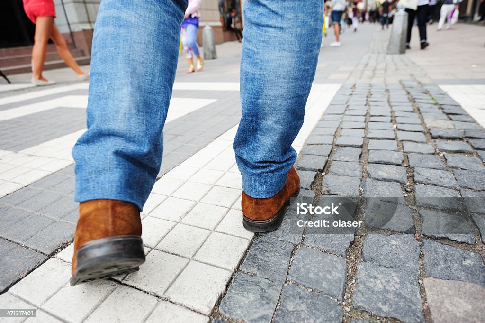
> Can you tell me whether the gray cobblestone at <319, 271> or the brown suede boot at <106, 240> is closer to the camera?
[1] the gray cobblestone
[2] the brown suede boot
[2] the brown suede boot
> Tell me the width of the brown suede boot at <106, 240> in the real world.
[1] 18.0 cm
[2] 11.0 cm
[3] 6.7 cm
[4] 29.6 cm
[2] 11.0 cm
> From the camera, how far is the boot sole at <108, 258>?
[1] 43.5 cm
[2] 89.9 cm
[1] 43.5 cm
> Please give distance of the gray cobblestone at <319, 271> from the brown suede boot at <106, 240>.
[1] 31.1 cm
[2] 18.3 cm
[1] 31.1 cm
